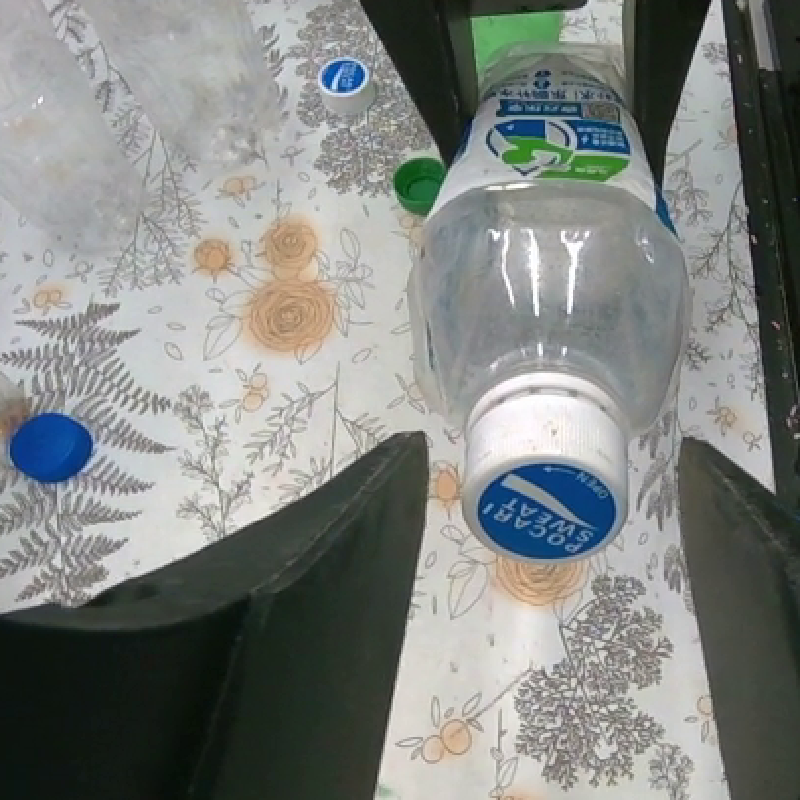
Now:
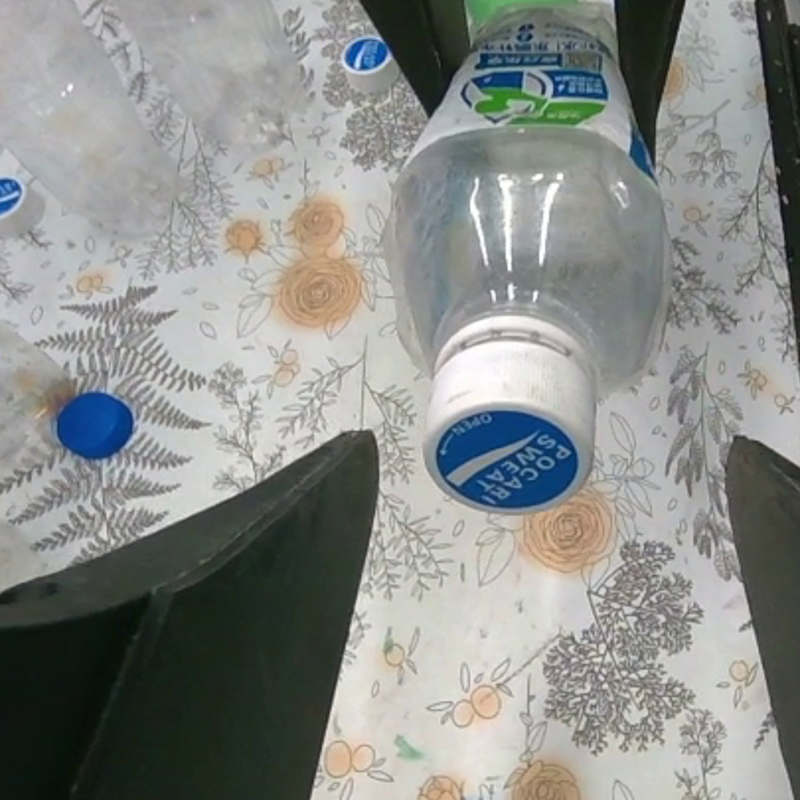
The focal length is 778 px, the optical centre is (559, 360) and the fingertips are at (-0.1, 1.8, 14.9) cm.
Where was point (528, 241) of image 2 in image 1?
[561, 297]
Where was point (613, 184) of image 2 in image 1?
[639, 241]
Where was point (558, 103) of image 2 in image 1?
[583, 156]
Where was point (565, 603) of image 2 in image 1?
[537, 637]
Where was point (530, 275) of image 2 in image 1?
[563, 331]
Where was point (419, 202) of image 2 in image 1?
[450, 252]
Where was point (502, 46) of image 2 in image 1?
[520, 92]
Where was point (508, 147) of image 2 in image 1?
[540, 201]
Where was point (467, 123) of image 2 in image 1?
[496, 174]
